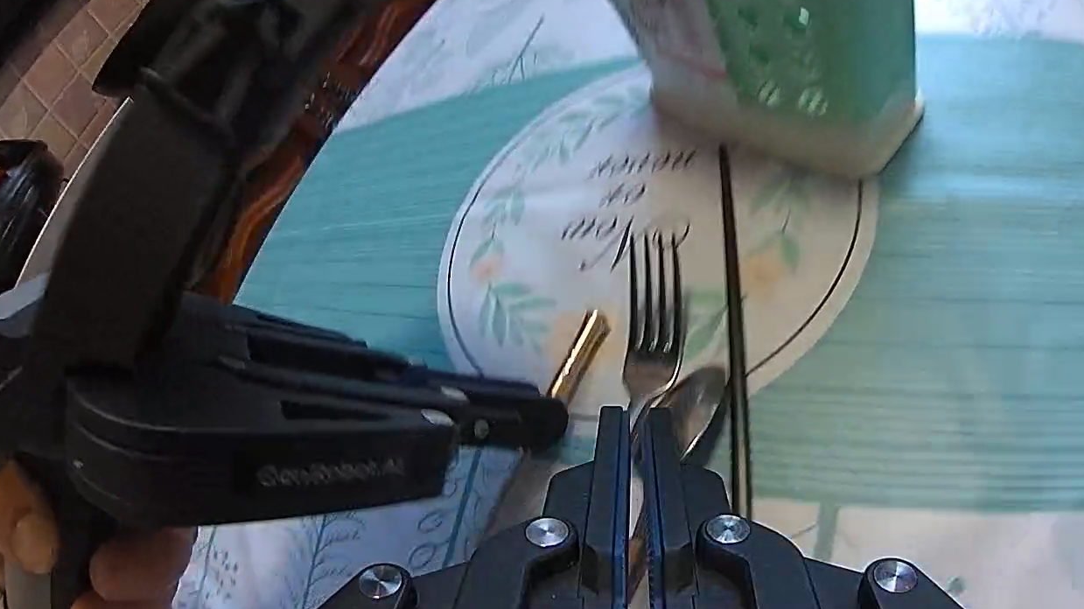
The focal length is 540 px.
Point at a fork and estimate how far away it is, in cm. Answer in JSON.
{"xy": [655, 315], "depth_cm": 18.8}
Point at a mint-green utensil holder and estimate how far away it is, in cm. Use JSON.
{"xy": [811, 11], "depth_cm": 14.8}
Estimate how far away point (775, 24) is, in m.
0.161
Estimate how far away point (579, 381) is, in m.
0.185
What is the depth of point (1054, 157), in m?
0.153
